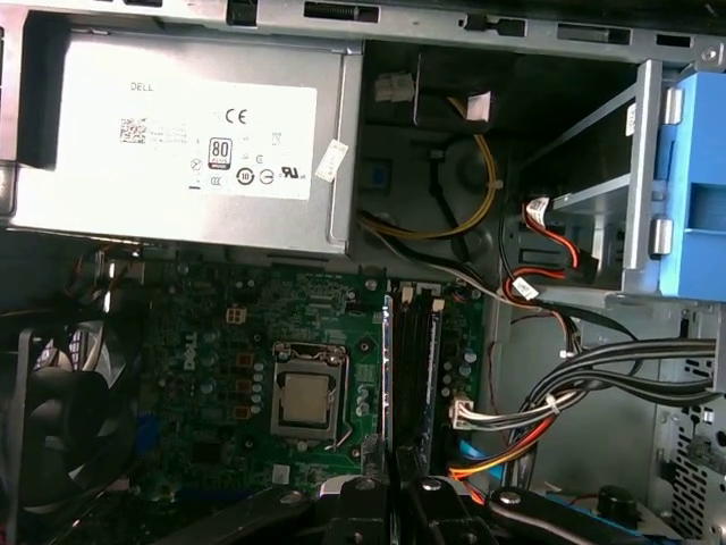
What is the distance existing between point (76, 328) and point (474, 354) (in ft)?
0.77

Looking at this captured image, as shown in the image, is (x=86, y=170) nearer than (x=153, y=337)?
Yes

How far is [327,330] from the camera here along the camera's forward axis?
314 mm

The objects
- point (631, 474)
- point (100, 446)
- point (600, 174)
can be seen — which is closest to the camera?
point (600, 174)

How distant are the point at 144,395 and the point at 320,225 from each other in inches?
8.61

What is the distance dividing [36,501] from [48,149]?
0.479 feet

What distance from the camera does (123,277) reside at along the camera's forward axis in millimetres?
275

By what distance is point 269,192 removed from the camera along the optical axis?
0.17 meters

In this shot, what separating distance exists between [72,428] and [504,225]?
0.922 ft

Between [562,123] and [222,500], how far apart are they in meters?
0.33

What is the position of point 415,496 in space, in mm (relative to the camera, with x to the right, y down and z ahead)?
(12, 50, 102)

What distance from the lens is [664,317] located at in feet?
0.86

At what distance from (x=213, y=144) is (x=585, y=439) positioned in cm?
32.7

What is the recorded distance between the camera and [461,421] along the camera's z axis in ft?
0.95

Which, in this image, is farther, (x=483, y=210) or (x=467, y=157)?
(x=467, y=157)

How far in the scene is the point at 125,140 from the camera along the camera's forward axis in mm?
171

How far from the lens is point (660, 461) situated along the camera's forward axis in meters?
0.33

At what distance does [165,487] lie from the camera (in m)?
0.31

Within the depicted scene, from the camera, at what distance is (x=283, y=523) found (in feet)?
0.31

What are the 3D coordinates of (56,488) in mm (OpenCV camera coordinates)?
(-140, 96, 204)

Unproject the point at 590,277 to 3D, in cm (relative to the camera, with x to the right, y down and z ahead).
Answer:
(12.0, -0.1, 23.5)

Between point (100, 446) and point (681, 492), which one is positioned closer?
point (100, 446)

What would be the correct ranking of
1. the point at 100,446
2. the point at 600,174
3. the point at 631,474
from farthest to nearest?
1. the point at 631,474
2. the point at 100,446
3. the point at 600,174
